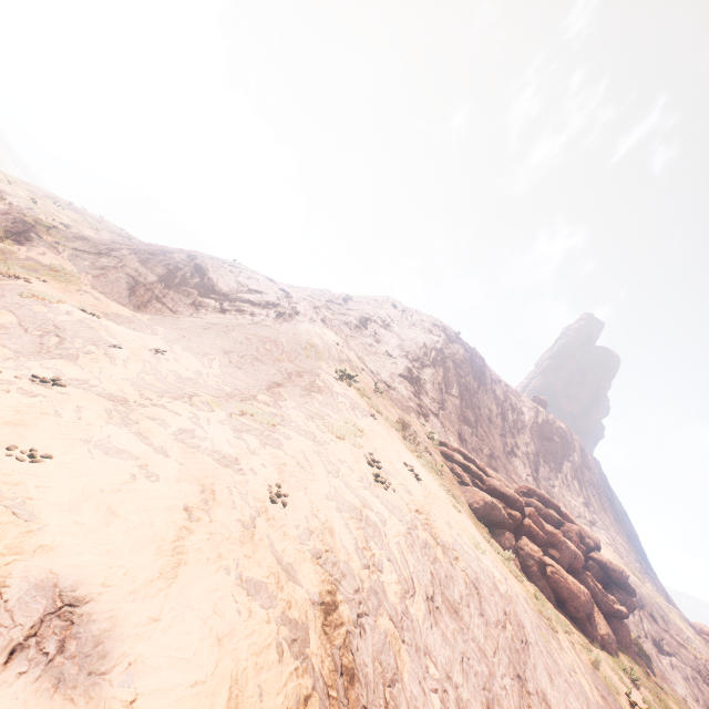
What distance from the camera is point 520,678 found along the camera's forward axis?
299 inches

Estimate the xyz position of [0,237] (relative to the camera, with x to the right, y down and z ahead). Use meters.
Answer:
(-16.18, -5.34, 16.20)

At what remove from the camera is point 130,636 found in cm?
322

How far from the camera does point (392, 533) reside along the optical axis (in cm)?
781

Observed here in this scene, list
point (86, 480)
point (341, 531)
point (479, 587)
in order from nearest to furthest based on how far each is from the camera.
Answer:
point (86, 480)
point (341, 531)
point (479, 587)

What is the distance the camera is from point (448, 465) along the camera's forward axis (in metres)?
19.6

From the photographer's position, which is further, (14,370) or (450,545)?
(450,545)

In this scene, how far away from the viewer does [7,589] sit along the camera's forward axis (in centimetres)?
299

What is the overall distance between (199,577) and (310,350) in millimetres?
14331

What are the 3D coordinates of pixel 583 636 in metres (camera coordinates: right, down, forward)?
(9.68, 11.93, 15.00)

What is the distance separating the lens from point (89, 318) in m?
11.2

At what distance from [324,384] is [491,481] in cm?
1120

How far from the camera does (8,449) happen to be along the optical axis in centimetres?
446

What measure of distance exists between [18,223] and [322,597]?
24587mm

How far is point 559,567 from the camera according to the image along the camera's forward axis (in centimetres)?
1658

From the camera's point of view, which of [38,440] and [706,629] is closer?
[38,440]

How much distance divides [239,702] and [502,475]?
112ft

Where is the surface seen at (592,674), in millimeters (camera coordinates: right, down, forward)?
(7494, 10079, 11180)

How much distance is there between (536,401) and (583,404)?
19630 mm

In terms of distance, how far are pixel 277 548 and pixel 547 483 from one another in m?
51.5

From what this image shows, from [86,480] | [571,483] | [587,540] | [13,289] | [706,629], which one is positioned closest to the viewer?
[86,480]

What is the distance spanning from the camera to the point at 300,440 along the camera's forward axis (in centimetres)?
916

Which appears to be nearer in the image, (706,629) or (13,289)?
(13,289)
